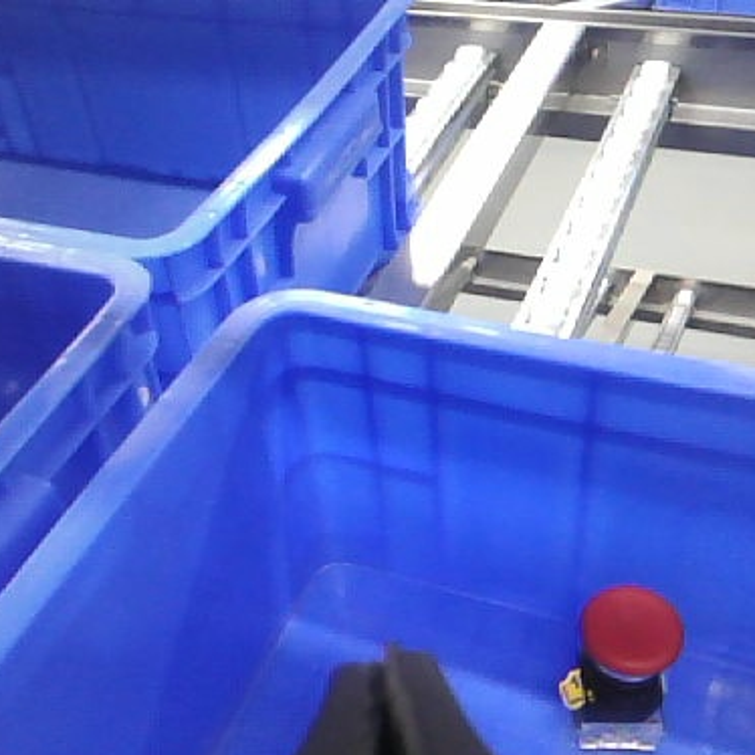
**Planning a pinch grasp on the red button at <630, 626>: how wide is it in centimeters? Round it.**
Maybe 4 centimetres.

